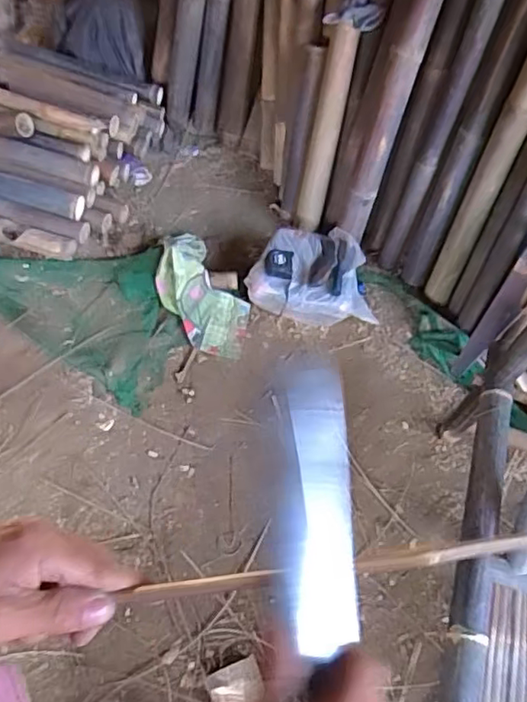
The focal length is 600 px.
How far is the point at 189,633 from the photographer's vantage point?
4.144 feet

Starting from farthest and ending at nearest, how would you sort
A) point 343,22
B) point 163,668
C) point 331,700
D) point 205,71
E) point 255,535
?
point 205,71 → point 343,22 → point 255,535 → point 163,668 → point 331,700

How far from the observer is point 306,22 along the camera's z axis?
5.526 ft

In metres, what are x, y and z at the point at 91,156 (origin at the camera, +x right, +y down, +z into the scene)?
(-0.504, -0.574, 1.813)

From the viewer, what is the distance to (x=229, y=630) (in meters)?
1.261

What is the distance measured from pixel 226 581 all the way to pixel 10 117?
1.763 metres

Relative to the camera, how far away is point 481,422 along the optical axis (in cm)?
127.9

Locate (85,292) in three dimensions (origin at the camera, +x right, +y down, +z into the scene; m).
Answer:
(-0.488, -0.160, 1.685)

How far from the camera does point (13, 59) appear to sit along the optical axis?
6.470 ft

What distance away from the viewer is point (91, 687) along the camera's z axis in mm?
1205

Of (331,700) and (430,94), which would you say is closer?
(331,700)

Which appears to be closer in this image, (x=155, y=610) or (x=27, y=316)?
(x=155, y=610)

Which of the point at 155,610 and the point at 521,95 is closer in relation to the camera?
the point at 155,610

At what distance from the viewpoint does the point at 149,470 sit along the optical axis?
1.454m

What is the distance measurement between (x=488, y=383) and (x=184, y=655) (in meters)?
0.884

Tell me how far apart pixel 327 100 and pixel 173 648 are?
1.493 m

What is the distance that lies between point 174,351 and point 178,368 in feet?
0.168

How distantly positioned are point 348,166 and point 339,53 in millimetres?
298

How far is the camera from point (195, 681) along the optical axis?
1.212 m

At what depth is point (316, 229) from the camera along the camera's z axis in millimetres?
1843

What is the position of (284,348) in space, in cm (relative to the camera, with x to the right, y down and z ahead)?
(6.4, -0.4, 167.0)

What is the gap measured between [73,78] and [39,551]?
6.491 feet

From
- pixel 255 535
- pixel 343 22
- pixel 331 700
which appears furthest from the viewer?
pixel 343 22
